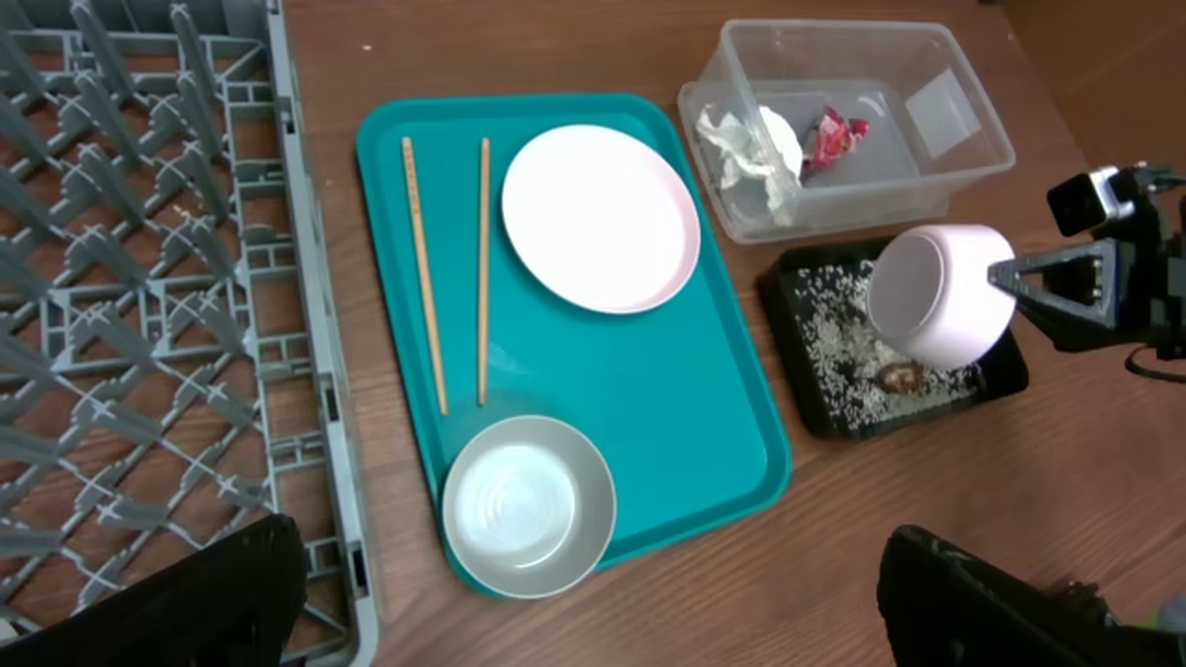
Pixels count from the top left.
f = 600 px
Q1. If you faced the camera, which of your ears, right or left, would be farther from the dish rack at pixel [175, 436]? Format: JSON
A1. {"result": "left"}

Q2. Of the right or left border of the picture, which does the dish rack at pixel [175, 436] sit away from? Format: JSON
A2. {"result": "right"}

